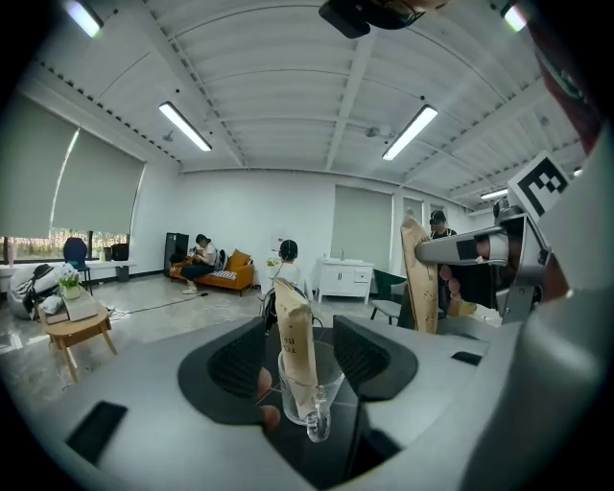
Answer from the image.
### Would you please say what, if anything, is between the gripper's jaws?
A clear cup with a handle, containing a brown paper packet, is between the gripper's jaws.

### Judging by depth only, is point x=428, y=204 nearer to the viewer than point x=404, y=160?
no

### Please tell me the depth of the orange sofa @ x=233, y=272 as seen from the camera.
2.51 m

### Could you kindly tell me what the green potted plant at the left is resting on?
The small wooden table

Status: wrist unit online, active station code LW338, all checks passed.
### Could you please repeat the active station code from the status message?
The active station code is LW338.

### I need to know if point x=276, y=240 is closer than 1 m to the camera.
no

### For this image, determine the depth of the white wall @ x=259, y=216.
2.99 m

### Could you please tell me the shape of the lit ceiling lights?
Long and rectangular

